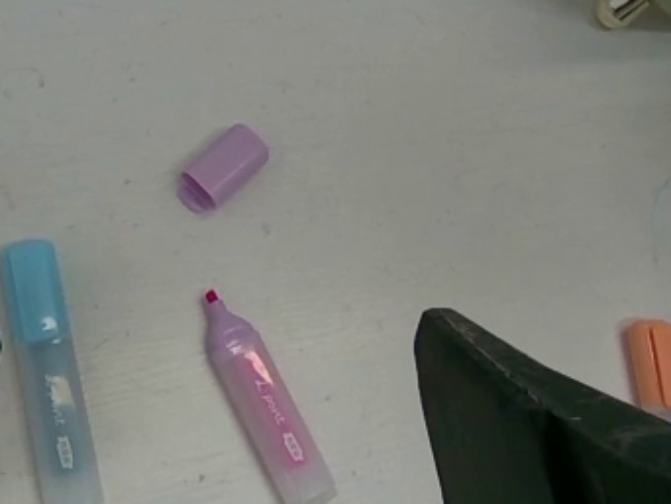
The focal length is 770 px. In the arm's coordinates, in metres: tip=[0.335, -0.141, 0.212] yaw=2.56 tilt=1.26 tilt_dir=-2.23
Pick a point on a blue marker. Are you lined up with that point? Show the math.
Blue marker: at (63, 453)
Where the gripper would land, going straight down: (110, 435)
Error right in the image ≈ -0.019 m
Error up in the image ≈ -0.009 m
Image right, in the arm's axes = (cos(yaw), sin(yaw)) = (cos(2.56), sin(2.56)) = (-0.836, 0.549)
Image up, in the arm's axes = (-sin(yaw), cos(yaw)) = (-0.549, -0.836)
Move = error right × image right + error up × image up = -0.019 × (-0.836, 0.549) + (-0.009) × (-0.549, -0.836) = (0.021, -0.003) m
Goal = tip + move = (0.335, -0.141) + (0.021, -0.003) = (0.356, -0.144) m
Length of the move = √(0.021² + (-0.003)²) = 0.021 m
Lined up (within 0.02 m)? 0.021 ≥ 0.02, so no
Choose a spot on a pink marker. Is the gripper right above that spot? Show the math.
Pink marker: at (248, 371)
Where the gripper would land, going straight down: (110, 435)
Error right in the image ≈ 0.056 m
Error up in the image ≈ 0.027 m
Image right, in the arm's axes = (cos(yaw), sin(yaw)) = (cos(2.56), sin(2.56)) = (-0.836, 0.549)
Image up, in the arm's axes = (-sin(yaw), cos(yaw)) = (-0.549, -0.836)
Move = error right × image right + error up × image up = 0.056 × (-0.836, 0.549) + 0.027 × (-0.549, -0.836) = (-0.062, 0.008) m
Goal = tip + move = (0.335, -0.141) + (-0.062, 0.008) = (0.273, -0.133) m
Length of the move = √((-0.062)² + 0.008²) = 0.063 m
Lined up (within 0.02 m)? 0.063 ≥ 0.02, so no
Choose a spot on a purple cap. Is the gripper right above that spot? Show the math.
Purple cap: at (234, 155)
Where the gripper would land, going straight down: (110, 435)
Error right in the image ≈ 0.048 m
Error up in the image ≈ 0.126 m
Image right, in the arm's axes = (cos(yaw), sin(yaw)) = (cos(2.56), sin(2.56)) = (-0.836, 0.549)
Image up, in the arm's axes = (-sin(yaw), cos(yaw)) = (-0.549, -0.836)
Move = error right × image right + error up × image up = 0.048 × (-0.836, 0.549) + 0.126 × (-0.549, -0.836) = (-0.109, -0.079) m
Goal = tip + move = (0.335, -0.141) + (-0.109, -0.079) = (0.226, -0.220) m
Length of the move = √((-0.109)² + (-0.079)²) = 0.135 m
Lined up (within 0.02 m)? 0.135 ≥ 0.02, so no
